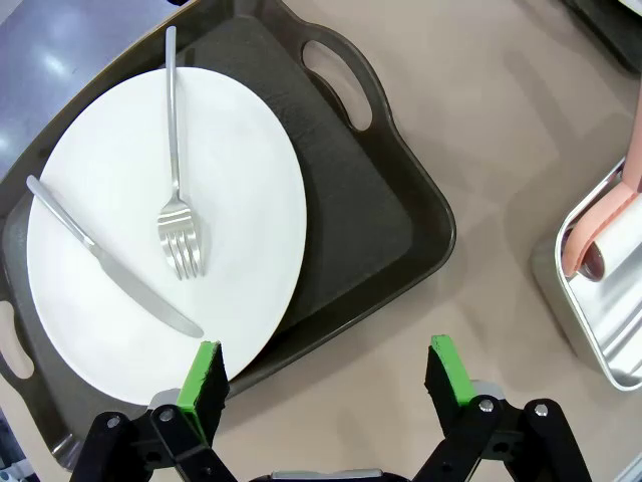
- What's the depth of the white plate at pixel (241, 201) in this frame?
- around 237 mm
- Give me the depth of the table at pixel (523, 150).
- around 235 mm
- If I'm looking through this camera, how far away is the loose knife at pixel (110, 266)?
- around 244 mm
- From this vantage point, how far off is the surface at (487, 228)?
- around 233 mm
- dist the surface at (462, 284) to the table at pixel (523, 150)?
- around 111 mm
- Distance of the surface at (33, 84) from the lens?
- around 1360 mm
- I want to know how far the loose knife at pixel (110, 266) is from the white plate at pixel (241, 201).
- around 115 mm
- the depth at the surface at (522, 216)?
- around 230 mm
